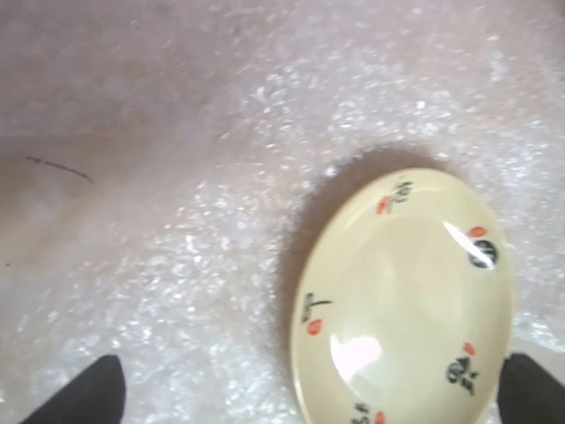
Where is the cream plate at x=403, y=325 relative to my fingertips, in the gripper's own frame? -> 5.4 cm to the right / 9.3 cm down / 9.6 cm forward
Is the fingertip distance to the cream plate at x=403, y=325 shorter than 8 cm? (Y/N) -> N
